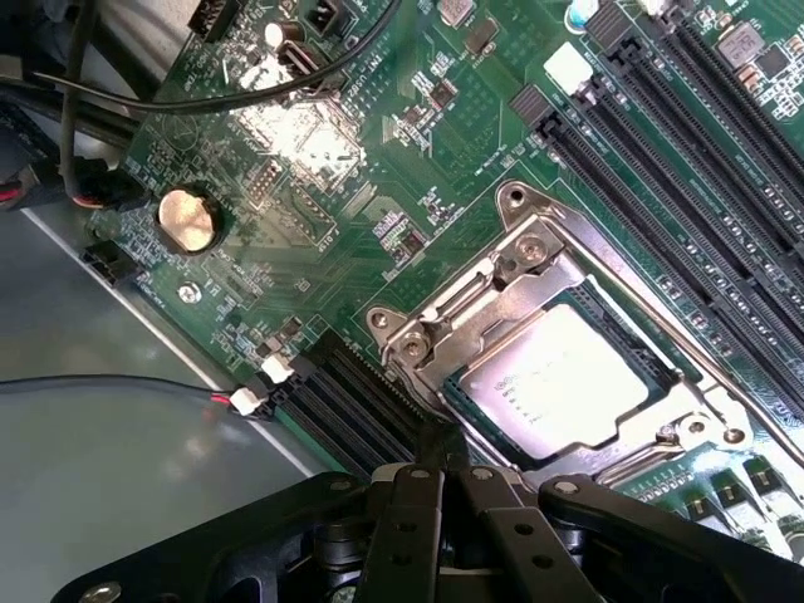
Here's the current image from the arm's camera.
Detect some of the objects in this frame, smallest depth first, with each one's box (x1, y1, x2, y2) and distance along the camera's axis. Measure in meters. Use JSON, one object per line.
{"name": "white cable connector", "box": [544, 43, 594, 95], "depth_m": 0.103}
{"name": "black memory slot", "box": [623, 63, 794, 265], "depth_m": 0.112}
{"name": "black memory slot", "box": [662, 23, 804, 211], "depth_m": 0.113}
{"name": "black memory slot", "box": [582, 95, 804, 354], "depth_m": 0.118}
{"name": "black memory slot", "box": [538, 114, 804, 418], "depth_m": 0.130}
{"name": "metal CPU socket bracket", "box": [366, 181, 804, 484], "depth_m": 0.131}
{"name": "black cable", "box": [60, 0, 97, 198], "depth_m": 0.135}
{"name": "black cable", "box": [0, 374, 231, 399], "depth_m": 0.136}
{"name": "green motherboard", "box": [89, 0, 804, 510], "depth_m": 0.144}
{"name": "white cable connector", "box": [261, 353, 294, 384], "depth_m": 0.156}
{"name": "white cable connector", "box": [230, 388, 266, 416], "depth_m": 0.166}
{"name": "black cable", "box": [0, 84, 133, 149], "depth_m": 0.167}

